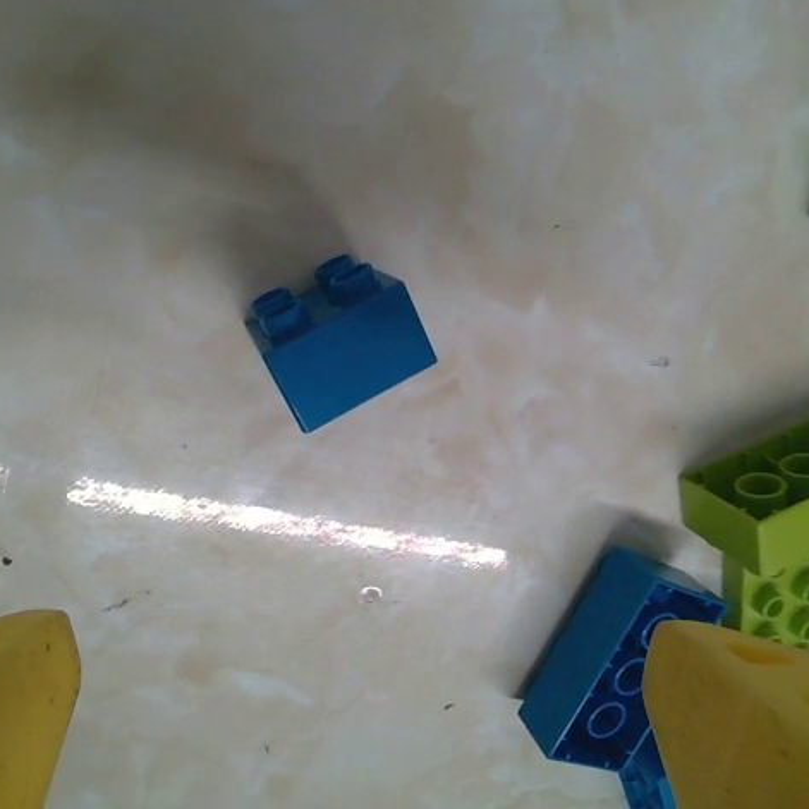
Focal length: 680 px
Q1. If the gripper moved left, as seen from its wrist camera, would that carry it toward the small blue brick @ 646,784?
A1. no

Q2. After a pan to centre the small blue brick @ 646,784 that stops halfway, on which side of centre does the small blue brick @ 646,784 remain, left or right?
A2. right

